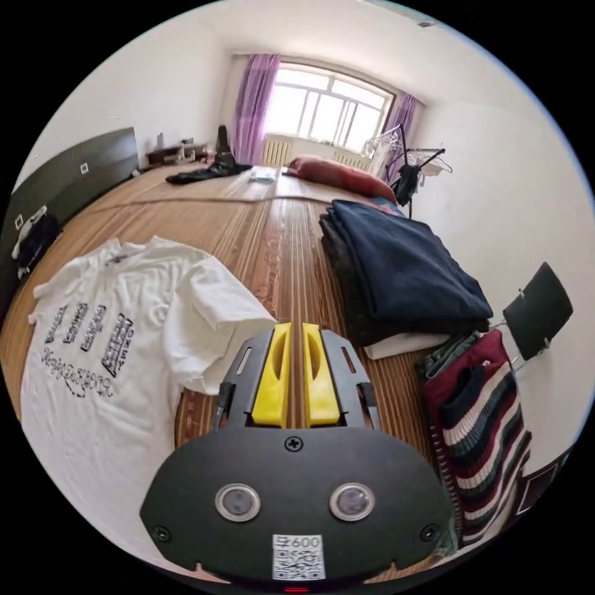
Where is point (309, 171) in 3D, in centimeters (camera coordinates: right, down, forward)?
(6.0, -76.9, 84.1)

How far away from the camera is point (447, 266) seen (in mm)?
297

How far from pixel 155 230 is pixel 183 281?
0.27 metres

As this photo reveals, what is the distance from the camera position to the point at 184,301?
0.26 metres

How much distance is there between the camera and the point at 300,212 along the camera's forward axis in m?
0.54

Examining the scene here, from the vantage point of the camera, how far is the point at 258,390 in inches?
2.65

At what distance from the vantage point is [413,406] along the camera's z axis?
0.681 ft

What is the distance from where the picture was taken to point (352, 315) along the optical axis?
24.9 cm

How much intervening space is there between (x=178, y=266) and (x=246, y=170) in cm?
110.4

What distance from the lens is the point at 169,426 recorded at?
0.514ft

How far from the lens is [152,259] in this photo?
0.31 m

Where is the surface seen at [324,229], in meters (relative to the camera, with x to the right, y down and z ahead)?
(0.056, -0.170, 0.368)

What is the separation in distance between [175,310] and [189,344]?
71mm

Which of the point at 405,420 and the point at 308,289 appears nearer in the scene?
the point at 405,420

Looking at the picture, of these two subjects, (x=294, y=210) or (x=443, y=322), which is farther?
(x=294, y=210)

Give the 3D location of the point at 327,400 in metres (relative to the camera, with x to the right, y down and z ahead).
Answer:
(0.011, 0.038, 0.063)

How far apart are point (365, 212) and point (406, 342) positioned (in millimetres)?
288

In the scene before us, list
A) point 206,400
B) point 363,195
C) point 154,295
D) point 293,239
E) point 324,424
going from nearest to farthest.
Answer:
1. point 324,424
2. point 206,400
3. point 154,295
4. point 293,239
5. point 363,195

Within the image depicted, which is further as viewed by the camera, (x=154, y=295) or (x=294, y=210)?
(x=294, y=210)

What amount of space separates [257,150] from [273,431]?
4.02 metres

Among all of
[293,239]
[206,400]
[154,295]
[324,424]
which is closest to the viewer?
[324,424]

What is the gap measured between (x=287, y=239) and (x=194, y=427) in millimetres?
415

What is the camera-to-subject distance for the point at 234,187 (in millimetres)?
666
